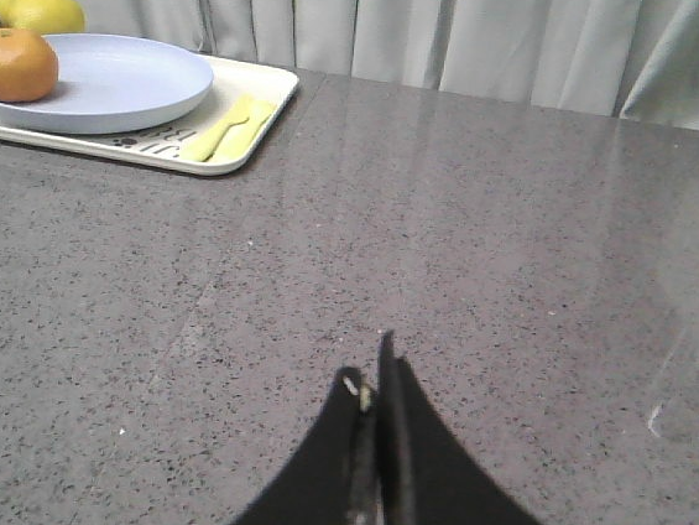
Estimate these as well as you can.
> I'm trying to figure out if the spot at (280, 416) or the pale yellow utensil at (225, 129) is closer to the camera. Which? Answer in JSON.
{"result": "spot at (280, 416)"}
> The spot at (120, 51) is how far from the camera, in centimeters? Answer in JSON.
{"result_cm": 68.9}
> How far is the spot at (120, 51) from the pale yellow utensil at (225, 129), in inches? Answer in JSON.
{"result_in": 8.3}
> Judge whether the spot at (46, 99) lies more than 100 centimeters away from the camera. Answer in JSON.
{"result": false}
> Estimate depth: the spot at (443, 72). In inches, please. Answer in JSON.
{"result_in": 29.3}
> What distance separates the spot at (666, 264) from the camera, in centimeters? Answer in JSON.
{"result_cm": 47.4}
